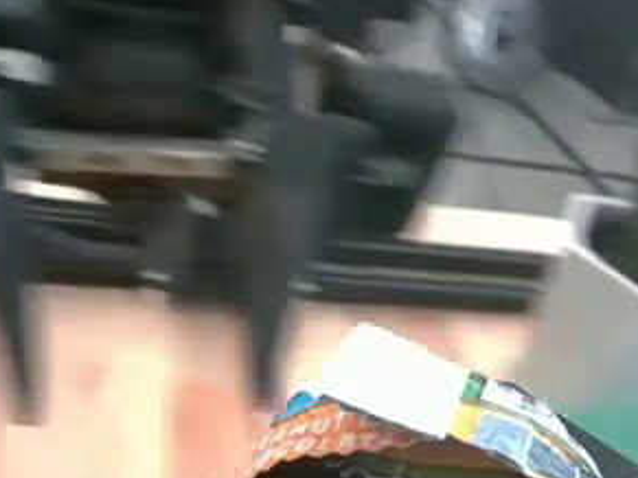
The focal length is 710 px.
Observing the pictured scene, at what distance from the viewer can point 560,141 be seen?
348.1 cm

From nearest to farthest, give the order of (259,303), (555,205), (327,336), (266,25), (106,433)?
(259,303) → (266,25) → (106,433) → (327,336) → (555,205)

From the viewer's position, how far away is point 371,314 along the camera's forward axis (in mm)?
557

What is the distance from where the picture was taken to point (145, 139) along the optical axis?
20.6 centimetres

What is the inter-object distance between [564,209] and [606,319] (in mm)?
2602

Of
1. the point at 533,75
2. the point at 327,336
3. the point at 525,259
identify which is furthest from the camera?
the point at 533,75

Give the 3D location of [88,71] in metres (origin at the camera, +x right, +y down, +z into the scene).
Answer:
(-0.061, -0.044, 0.197)

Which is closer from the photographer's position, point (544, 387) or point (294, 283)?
point (294, 283)

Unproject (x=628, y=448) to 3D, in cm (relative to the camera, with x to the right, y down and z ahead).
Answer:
(19.5, 13.2, 42.7)

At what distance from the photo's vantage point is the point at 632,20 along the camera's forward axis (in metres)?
3.961

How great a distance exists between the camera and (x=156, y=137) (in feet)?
0.679

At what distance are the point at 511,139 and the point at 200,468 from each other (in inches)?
126.86

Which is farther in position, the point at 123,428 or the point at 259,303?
the point at 123,428

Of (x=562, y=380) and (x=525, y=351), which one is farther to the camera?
(x=525, y=351)

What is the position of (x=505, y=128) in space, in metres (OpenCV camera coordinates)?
(0.929, -0.543, 3.508)

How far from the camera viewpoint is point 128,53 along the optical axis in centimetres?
19.7

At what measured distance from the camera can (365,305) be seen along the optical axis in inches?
22.40

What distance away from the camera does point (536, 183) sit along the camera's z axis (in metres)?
3.015

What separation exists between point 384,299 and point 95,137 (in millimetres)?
398

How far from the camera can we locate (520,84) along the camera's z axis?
4082 millimetres

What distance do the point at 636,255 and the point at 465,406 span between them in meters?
0.381

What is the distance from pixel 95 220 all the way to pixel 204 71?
38.6 cm

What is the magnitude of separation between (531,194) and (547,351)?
259.0 centimetres
